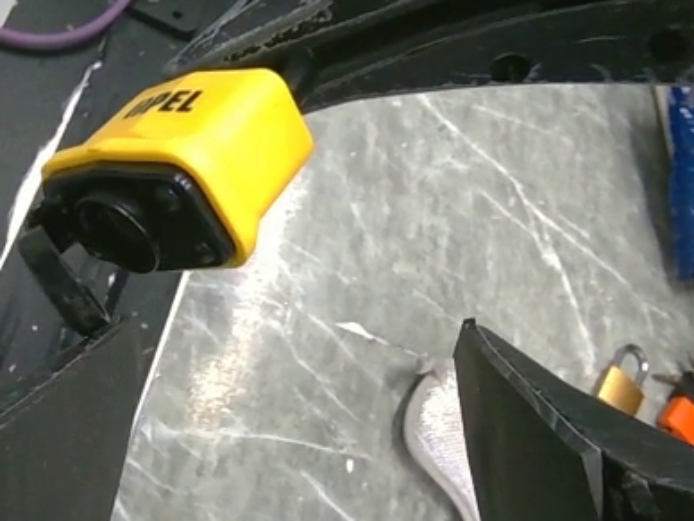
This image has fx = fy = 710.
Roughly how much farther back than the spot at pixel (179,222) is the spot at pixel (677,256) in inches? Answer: 18.1 inches
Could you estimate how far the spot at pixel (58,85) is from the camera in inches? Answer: 16.7 inches
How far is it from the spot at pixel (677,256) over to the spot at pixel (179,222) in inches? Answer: 21.7 inches
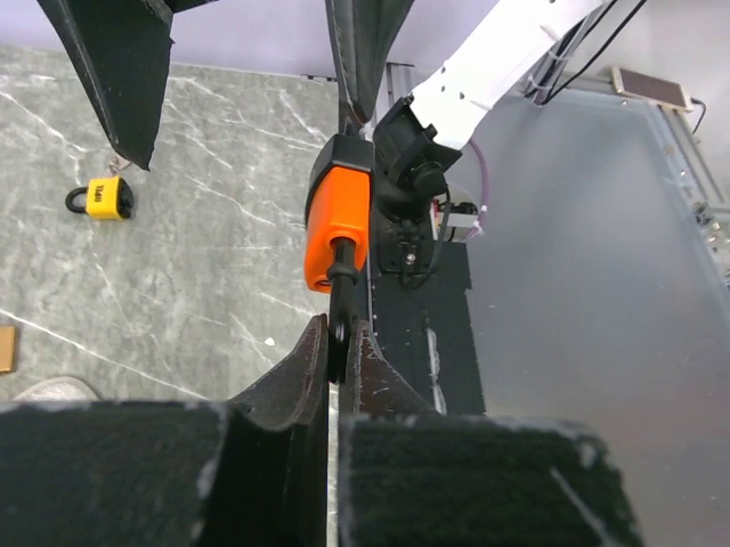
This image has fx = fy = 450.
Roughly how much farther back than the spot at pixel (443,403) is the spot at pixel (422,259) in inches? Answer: 3.0 inches
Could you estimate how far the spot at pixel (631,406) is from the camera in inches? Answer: 19.7 inches
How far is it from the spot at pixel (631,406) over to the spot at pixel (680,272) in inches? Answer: 9.1 inches
